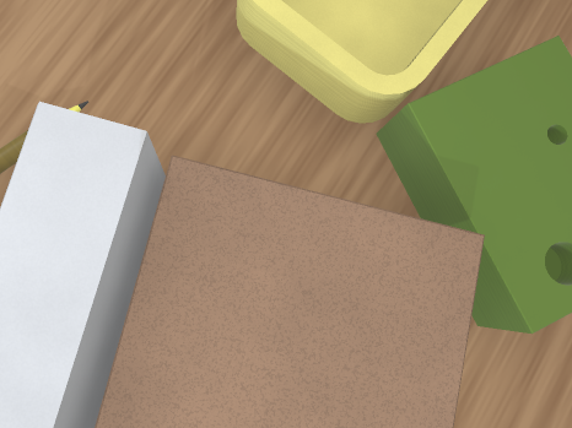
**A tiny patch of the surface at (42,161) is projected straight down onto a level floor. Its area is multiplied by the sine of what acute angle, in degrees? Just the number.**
90

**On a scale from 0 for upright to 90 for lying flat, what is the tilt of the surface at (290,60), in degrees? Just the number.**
0

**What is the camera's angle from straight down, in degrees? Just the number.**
12

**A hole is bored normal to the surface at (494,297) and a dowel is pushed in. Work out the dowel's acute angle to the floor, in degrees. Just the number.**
0

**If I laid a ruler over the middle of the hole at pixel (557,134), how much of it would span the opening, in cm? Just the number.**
0.9

